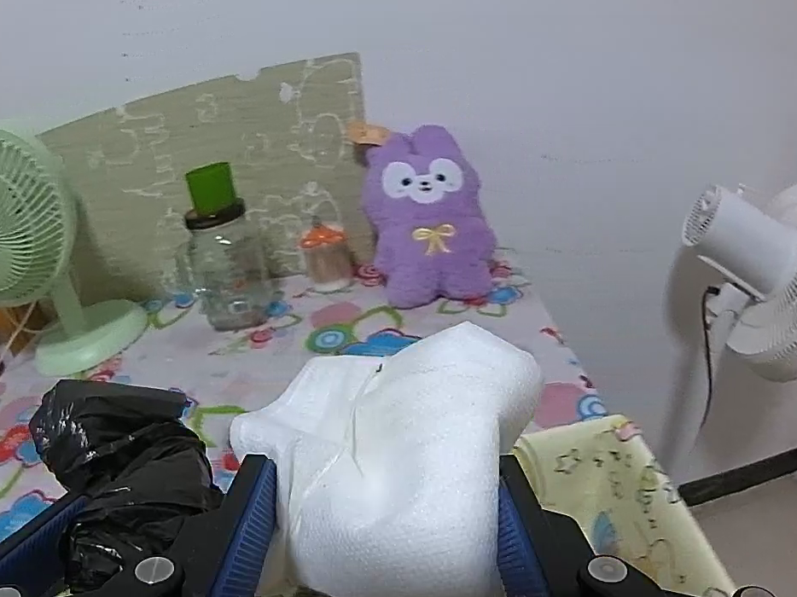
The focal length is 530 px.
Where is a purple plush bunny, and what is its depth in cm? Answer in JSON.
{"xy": [427, 217], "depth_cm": 55.7}
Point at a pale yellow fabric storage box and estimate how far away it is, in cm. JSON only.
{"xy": [624, 478], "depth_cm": 22.9}
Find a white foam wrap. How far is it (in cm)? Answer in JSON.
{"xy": [402, 478], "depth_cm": 10.5}
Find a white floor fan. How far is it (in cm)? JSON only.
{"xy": [786, 281], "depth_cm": 51.8}
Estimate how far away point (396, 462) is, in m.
0.108
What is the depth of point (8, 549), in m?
0.099
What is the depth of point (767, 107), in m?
0.593
